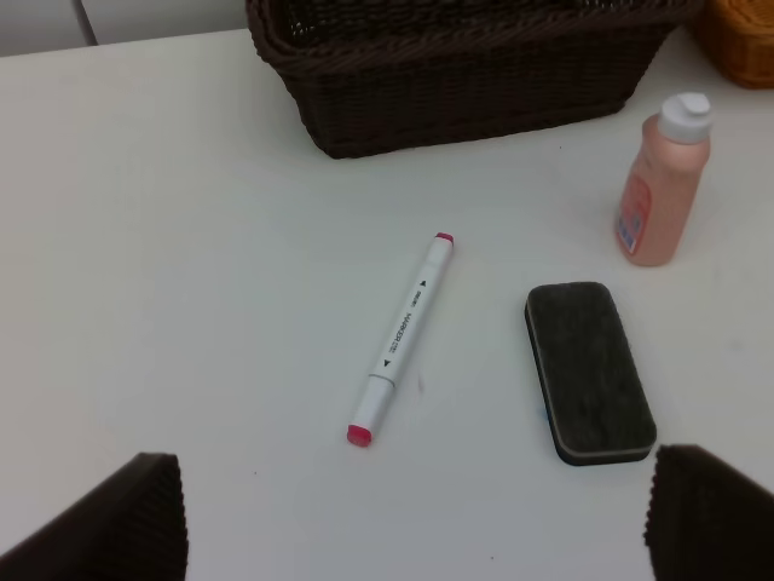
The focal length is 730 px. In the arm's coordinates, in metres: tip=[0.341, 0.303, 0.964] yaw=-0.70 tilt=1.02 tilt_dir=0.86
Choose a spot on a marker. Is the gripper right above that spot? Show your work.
Marker: pixel (404, 337)
Going straight down, the gripper lands: below the image
Gap right in the image ≈ 0.009 m
Gap up in the image ≈ 0.192 m
Image right, in the arm's axes = (cos(yaw), sin(yaw)) = (cos(-0.70), sin(-0.70)) = (0.765, -0.644)
Image up, in the arm's axes = (-sin(yaw), cos(yaw)) = (0.644, 0.765)
Move = gap right × image right + gap up × image up = 0.009 × (0.765, -0.644) + 0.192 × (0.644, 0.765) = (0.131, 0.141) m
New position = tip + move = (0.341, 0.303) + (0.131, 0.141) = (0.472, 0.444) m
Length of the move = √(0.131² + 0.141²) = 0.192 m
Lined up (within 0.02 m)? 0.192 ≥ 0.02, so no
